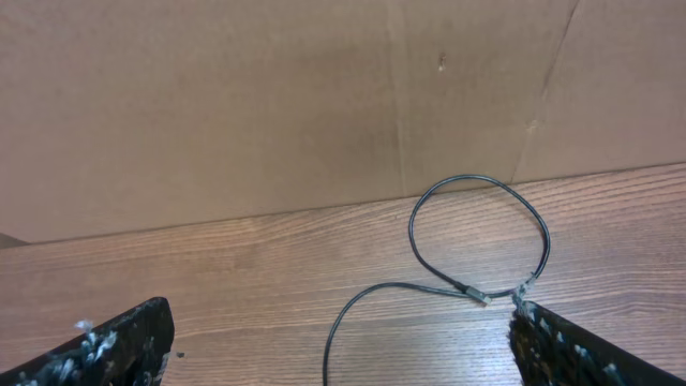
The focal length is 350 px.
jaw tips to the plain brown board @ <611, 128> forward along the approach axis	30.6 cm
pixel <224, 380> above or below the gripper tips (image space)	below
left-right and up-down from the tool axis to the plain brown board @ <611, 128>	29.7 cm to the right / 3.1 cm down
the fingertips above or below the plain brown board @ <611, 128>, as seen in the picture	below
